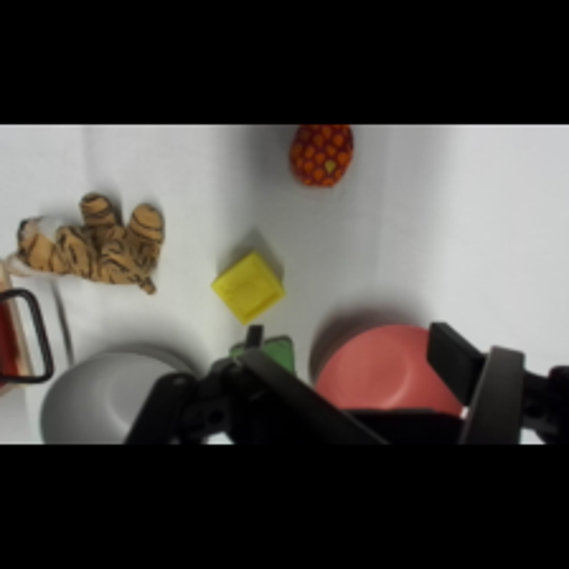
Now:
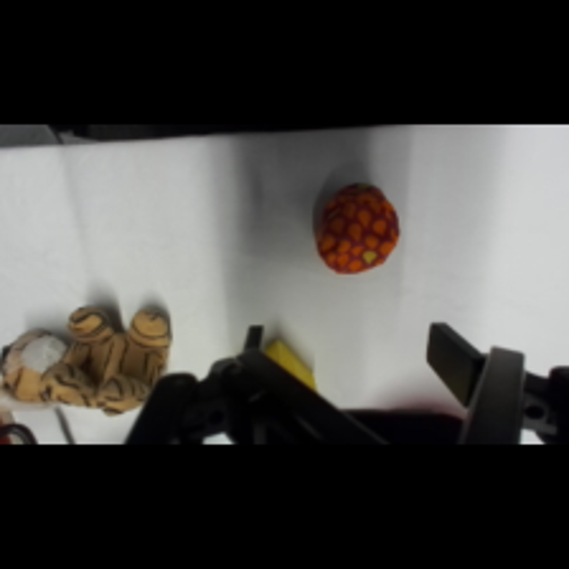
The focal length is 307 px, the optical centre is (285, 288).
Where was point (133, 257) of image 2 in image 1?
[138, 162]
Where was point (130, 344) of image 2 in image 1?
[129, 232]
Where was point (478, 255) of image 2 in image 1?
[421, 187]
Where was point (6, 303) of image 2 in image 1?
[24, 193]
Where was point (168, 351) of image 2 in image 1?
[161, 248]
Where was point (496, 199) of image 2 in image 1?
[435, 141]
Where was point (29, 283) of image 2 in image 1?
[46, 176]
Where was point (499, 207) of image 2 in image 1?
[437, 148]
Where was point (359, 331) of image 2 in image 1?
[322, 246]
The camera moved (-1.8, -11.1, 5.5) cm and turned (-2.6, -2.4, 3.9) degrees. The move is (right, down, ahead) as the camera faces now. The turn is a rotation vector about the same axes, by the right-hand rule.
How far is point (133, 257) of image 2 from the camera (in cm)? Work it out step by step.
Same point in image 1: (138, 162)
Lens distortion: small
Without the rotation = (138, 162) rotated by (2.6, 2.4, -3.9) degrees = (142, 158)
Disparity in y = 158 - 257 = -99 px
Pixels from centre = 158 - 288 = -130 px
Depth = (focal length * move down - pixels from centre * move ahead) / disparity = (307 * (-11.1) - (-130) * 5.5) / (-99) = (-3407.7 - (-715)) / (-99) = -2692.7 / (-99) = 27.2 cm
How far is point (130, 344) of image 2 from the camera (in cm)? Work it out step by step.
Same point in image 1: (129, 232)
Lens distortion: small
Without the rotation = (129, 232) rotated by (2.6, 2.4, -3.9) degrees = (140, 229)
Disparity in y = 229 - 344 = -115 px
Pixels from centre = 229 - 288 = -59 px
Depth = (focal length * move down - pixels from centre * move ahead) / disparity = (307 * (-11.1) - (-59) * 5.5) / (-115) = (-3407.7 - (-324.5)) / (-115) = -3083.2 / (-115) = 26.8 cm
